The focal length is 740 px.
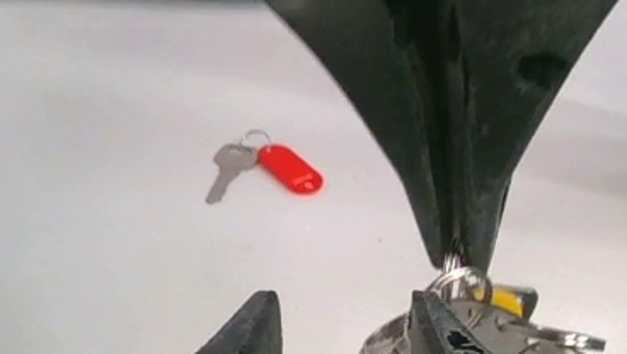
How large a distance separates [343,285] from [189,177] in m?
0.118

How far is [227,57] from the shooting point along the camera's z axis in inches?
21.02

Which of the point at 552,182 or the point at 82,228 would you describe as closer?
the point at 82,228

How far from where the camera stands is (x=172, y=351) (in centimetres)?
33.6

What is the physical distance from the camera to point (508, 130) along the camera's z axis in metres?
0.125

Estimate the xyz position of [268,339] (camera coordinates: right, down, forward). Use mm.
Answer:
(-7, 27, 119)

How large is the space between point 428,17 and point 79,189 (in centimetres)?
34.6

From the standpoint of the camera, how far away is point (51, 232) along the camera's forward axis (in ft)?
1.284

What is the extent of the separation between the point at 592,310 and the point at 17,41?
423 mm

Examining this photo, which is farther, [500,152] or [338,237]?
[338,237]

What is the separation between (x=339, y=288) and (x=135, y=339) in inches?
4.00

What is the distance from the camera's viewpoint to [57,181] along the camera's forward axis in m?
0.424

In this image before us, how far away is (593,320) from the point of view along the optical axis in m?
0.358

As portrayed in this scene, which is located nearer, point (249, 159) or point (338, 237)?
point (338, 237)

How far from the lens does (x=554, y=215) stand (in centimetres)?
42.2

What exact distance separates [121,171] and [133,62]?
11.8cm

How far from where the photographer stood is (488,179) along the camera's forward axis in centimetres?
13.8

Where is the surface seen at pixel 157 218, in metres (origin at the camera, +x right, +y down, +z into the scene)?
(-0.084, 0.023, 0.402)

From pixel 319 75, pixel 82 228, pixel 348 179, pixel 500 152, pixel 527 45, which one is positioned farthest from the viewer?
pixel 319 75

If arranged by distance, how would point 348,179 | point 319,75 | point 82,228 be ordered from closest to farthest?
point 82,228
point 348,179
point 319,75

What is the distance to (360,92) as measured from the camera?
0.127 m

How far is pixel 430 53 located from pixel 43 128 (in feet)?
1.282

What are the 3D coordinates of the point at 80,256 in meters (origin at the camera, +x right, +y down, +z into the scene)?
(-0.118, 0.041, 0.379)
